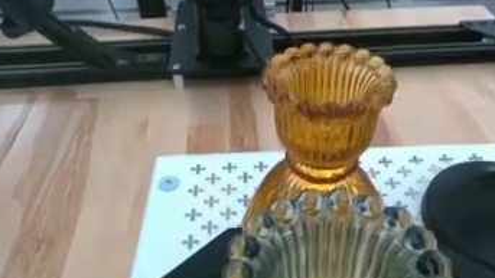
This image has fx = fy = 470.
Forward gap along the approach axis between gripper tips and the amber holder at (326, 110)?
~1.2 inches
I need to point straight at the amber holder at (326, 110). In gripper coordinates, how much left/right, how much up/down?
right: 0.1 inches, up: 1.0 inches
